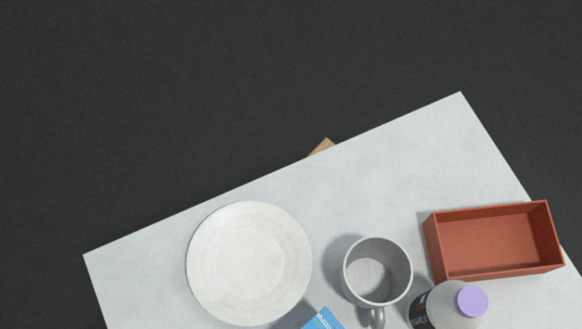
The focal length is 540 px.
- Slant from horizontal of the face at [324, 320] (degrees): 0
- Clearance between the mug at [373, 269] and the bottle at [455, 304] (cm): 2
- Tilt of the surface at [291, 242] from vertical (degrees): 62
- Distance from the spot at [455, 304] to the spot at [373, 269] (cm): 18
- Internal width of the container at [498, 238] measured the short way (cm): 8
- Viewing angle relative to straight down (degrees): 21
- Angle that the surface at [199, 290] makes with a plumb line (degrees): 63
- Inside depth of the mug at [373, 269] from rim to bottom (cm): 9
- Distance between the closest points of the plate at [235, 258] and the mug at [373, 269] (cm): 4
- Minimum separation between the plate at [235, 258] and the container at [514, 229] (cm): 15
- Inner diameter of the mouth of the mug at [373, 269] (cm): 7
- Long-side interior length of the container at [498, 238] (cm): 14
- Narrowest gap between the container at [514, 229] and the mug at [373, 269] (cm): 5
